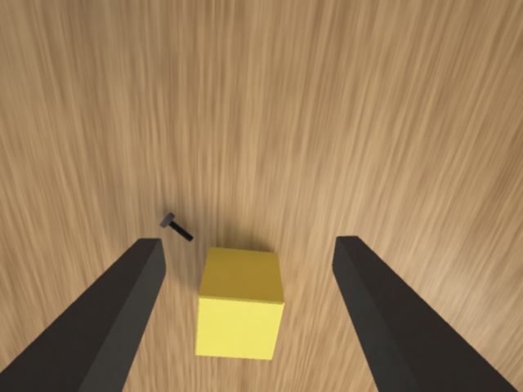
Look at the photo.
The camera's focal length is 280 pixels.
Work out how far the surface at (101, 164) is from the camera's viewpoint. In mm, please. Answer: 149 mm
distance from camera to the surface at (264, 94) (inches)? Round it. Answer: 5 in
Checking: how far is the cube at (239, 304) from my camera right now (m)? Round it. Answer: 0.14 m
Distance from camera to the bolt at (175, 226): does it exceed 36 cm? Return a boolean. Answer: false
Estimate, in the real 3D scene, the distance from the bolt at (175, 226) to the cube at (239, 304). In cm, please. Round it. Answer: 6 cm
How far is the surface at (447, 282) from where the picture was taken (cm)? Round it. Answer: 19 cm
